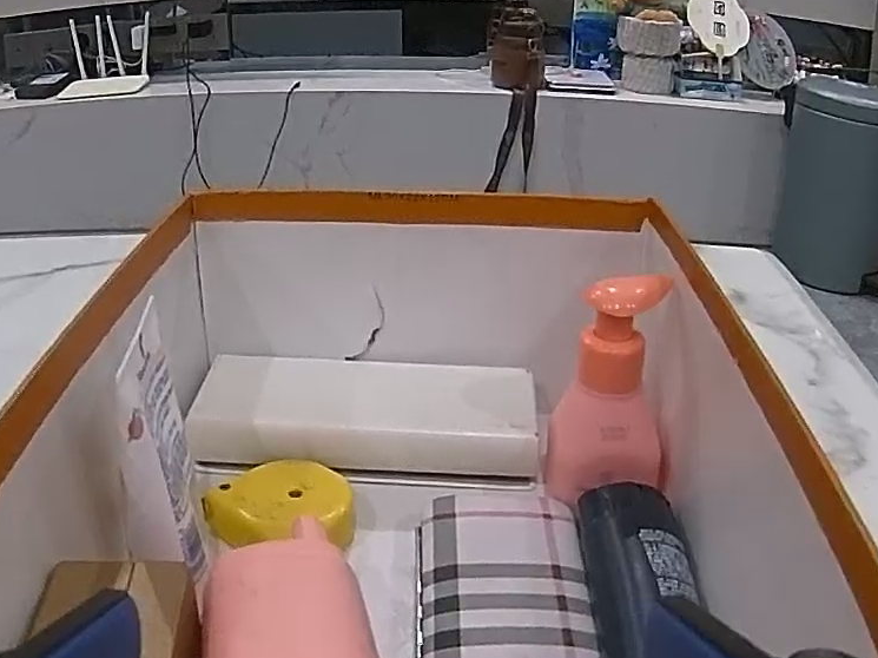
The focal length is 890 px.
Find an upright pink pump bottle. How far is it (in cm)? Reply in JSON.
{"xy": [611, 401], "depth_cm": 31.3}
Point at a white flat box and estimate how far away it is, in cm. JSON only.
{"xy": [362, 401], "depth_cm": 38.7}
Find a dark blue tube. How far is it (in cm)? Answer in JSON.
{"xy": [633, 544], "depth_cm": 28.4}
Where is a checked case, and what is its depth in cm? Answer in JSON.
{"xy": [508, 584], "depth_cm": 28.8}
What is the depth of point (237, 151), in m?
1.744
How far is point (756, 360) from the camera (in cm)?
22.5
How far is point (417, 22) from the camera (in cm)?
186.6
